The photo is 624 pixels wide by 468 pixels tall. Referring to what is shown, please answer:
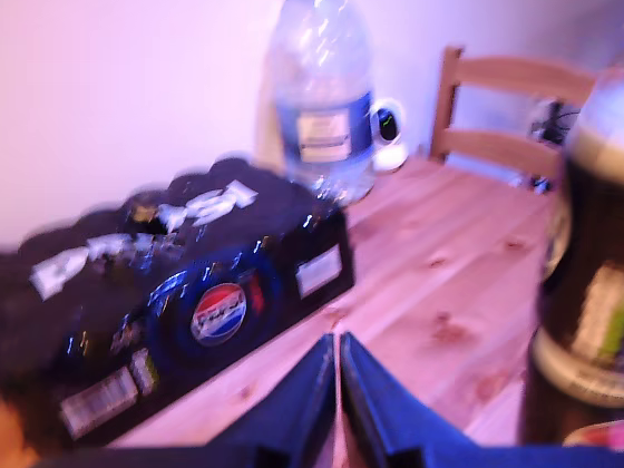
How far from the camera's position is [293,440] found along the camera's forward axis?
8.1cm

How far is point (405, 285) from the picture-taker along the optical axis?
24.96 inches

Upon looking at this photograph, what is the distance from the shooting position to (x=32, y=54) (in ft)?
1.888

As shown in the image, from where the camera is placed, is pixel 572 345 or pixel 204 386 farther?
pixel 204 386

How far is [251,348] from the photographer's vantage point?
21.98 inches

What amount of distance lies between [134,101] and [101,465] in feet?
2.217

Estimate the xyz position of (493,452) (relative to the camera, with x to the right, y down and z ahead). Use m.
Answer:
(0.020, 0.024, 0.056)

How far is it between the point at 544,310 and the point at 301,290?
1.238ft

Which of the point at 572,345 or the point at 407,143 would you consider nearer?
the point at 572,345

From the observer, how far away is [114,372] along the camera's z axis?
18.11 inches

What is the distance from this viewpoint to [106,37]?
619 mm

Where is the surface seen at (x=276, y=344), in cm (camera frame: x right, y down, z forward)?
(-4.0, 12.6, 57.3)

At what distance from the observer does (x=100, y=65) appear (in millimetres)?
626

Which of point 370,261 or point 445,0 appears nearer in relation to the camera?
point 370,261

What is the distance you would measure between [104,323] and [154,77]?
362mm

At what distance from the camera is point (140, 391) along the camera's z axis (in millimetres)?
483

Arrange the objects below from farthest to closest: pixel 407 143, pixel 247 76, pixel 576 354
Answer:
pixel 407 143 > pixel 247 76 > pixel 576 354

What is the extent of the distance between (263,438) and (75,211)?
0.665 m

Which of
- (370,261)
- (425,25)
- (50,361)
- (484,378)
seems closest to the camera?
(50,361)

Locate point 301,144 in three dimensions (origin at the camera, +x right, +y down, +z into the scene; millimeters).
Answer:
(-16, -136, 763)

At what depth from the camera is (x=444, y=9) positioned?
39.89 inches

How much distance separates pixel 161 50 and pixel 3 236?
1.000ft

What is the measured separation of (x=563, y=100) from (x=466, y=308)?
43.3 cm
